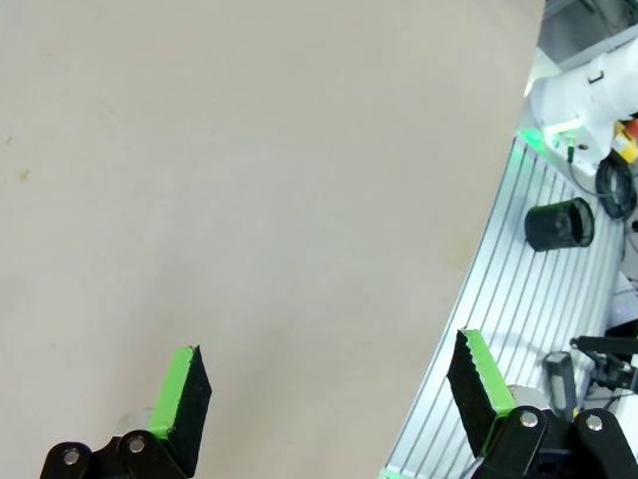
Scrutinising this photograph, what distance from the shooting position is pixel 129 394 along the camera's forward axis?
334 mm

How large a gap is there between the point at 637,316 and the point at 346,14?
0.813 m

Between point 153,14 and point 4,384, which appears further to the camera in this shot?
point 153,14

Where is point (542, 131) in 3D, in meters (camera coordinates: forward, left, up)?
(0.712, -0.420, 0.201)

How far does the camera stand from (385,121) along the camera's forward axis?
1.476 ft

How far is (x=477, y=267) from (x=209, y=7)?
20.89 inches

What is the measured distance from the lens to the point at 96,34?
1.163 feet

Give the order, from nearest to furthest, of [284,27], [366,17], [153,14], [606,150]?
1. [153,14]
2. [284,27]
3. [366,17]
4. [606,150]

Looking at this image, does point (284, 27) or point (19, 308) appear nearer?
point (19, 308)

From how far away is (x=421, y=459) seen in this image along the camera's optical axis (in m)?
0.577

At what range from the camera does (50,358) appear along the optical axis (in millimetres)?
314

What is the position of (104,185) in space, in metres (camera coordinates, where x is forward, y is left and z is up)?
(0.348, 0.191, 0.049)

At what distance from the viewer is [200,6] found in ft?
1.292

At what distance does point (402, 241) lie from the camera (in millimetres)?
440

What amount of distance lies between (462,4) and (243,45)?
0.331 meters

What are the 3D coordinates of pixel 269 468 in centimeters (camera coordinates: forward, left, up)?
(36.7, 4.6, -21.9)

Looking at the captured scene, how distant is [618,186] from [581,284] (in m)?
0.256

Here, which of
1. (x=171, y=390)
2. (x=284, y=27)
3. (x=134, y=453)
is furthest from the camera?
(x=284, y=27)

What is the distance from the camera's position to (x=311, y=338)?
396mm

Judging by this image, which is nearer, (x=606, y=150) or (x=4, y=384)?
(x=4, y=384)

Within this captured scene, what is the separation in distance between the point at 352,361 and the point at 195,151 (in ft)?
0.819

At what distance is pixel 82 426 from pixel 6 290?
0.455 ft

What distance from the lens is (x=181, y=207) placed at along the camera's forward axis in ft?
1.210
